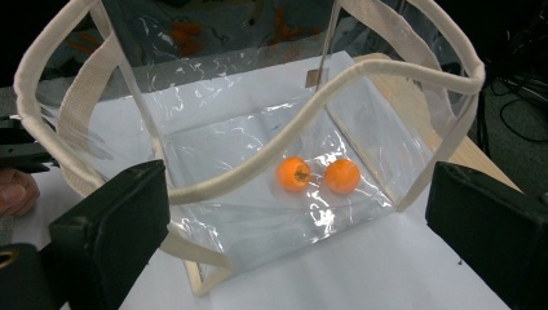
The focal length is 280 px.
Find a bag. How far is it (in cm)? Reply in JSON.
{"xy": [221, 87], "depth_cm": 41.9}
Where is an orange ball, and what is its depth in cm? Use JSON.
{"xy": [341, 176], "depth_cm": 31.4}
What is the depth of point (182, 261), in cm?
28.3
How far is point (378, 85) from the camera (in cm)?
45.4
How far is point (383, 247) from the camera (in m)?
0.30
